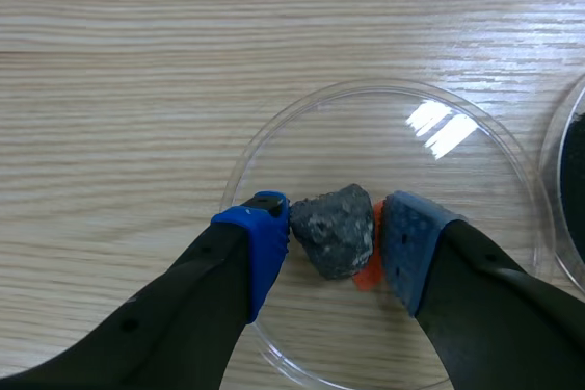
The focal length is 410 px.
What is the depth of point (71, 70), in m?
0.140
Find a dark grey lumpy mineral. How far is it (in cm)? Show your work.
Location: (333, 224)
Endpoints: (325, 195), (350, 275)
Span in pixels = √((350 - 325)² + (275 - 195)²) = 84 px
Real span ≈ 2.7 cm
Depth = focal length · real span / span in pixels = 410 · 2.7 / 84 = 13.2 cm
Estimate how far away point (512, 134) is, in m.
0.121
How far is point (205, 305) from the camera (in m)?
0.086
